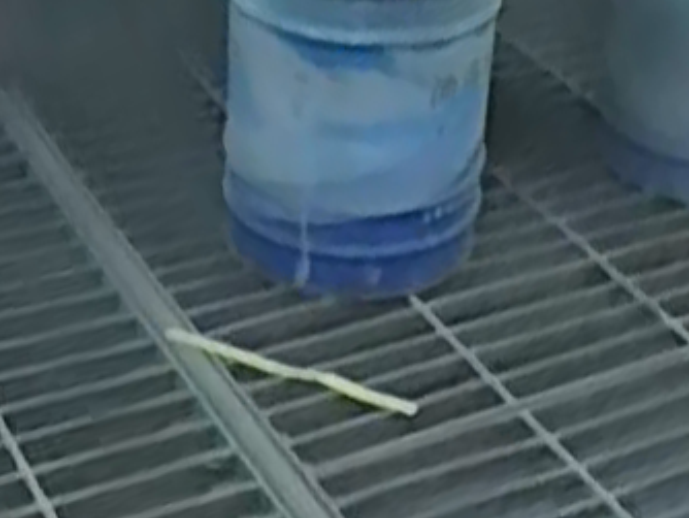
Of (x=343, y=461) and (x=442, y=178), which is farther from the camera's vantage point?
(x=442, y=178)

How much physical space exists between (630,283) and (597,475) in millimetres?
285

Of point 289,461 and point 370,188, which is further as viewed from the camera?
point 370,188

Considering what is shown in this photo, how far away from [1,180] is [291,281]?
35.1 centimetres

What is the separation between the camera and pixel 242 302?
4.982 ft

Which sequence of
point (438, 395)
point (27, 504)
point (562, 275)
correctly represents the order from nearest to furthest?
1. point (27, 504)
2. point (438, 395)
3. point (562, 275)

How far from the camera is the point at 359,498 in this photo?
1.311 m

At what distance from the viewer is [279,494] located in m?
1.300

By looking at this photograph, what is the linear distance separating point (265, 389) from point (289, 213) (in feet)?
0.760

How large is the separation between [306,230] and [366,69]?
18.4cm

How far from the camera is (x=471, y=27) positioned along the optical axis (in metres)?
1.463

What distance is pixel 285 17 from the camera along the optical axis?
140.0cm

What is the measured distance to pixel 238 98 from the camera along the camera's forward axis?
151.7 cm

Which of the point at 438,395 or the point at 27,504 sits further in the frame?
the point at 438,395

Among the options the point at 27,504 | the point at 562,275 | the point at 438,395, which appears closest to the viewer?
the point at 27,504

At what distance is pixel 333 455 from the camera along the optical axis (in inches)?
53.08

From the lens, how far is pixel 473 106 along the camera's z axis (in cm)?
150.7

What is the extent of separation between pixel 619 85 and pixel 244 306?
465 millimetres

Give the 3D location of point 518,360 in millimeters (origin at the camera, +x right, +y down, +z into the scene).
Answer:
(168, 97, 1477)

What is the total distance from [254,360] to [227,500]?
16.7 centimetres

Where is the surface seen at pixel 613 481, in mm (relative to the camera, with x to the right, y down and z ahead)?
(239, 198, 1356)

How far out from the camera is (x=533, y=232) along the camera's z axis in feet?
5.301

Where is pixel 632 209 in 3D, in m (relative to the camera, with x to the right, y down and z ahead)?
(0.314, -0.054, 1.672)
